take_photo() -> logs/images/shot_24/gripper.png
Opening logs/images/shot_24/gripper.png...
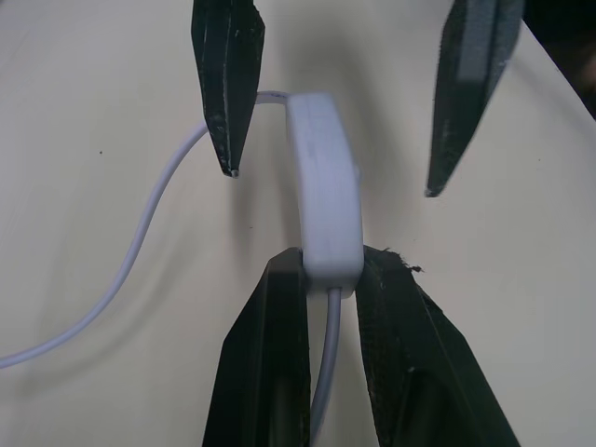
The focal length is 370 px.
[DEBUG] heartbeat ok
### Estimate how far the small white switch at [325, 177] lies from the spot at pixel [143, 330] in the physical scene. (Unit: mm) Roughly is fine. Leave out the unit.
120

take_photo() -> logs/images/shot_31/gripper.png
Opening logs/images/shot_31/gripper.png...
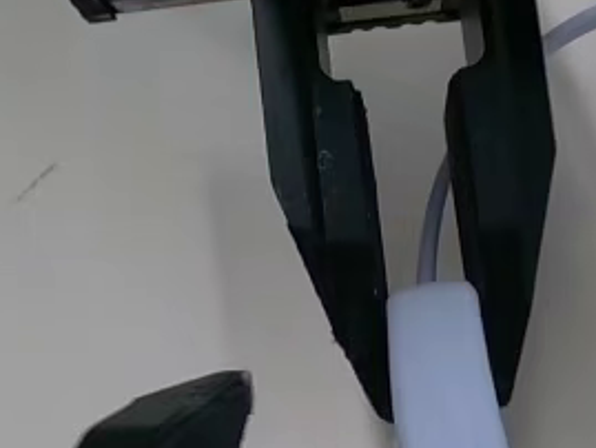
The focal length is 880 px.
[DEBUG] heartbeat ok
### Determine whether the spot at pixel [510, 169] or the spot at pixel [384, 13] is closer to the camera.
spot at pixel [510, 169]

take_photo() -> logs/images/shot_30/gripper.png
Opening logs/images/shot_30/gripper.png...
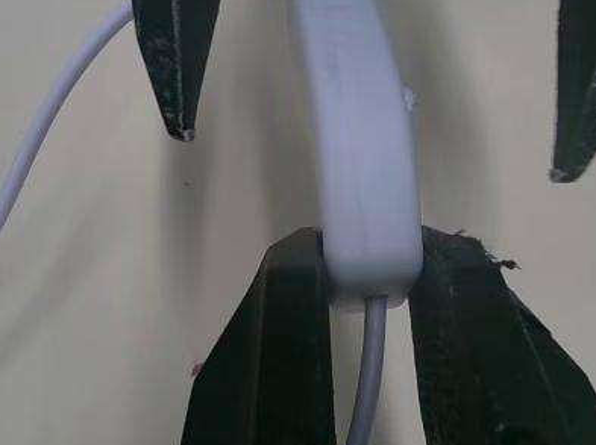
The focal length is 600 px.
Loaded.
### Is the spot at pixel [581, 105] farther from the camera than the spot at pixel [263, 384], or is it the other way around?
spot at pixel [581, 105]

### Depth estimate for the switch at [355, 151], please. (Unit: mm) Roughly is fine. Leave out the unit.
81

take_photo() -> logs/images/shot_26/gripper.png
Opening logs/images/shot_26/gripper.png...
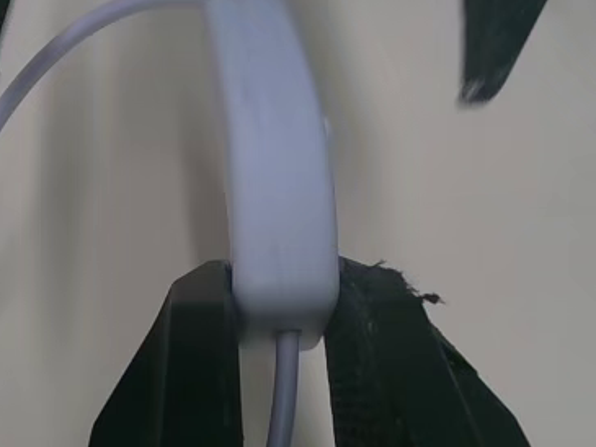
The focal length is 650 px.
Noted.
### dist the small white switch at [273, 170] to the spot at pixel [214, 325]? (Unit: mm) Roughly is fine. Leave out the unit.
21

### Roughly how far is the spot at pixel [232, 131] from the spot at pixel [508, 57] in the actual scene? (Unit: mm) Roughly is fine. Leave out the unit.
36

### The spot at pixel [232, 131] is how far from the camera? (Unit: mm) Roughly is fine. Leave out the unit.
83

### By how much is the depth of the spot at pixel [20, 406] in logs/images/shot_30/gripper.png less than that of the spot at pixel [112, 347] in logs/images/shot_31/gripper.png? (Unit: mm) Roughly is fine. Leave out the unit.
60

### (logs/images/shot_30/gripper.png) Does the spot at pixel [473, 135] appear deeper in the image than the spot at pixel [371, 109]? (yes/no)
Yes

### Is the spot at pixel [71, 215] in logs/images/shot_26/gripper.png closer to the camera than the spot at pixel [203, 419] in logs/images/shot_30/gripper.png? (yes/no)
No

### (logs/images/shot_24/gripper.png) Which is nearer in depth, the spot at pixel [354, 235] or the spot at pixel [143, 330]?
spot at pixel [354, 235]

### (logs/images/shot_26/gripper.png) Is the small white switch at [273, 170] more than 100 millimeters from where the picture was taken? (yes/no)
No

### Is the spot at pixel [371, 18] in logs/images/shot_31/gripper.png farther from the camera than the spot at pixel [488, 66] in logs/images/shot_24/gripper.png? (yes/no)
Yes

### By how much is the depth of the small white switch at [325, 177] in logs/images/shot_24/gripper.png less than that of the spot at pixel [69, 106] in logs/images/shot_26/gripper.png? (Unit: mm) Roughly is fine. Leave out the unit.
113

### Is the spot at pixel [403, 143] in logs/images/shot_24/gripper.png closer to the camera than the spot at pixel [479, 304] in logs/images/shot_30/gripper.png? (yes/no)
No

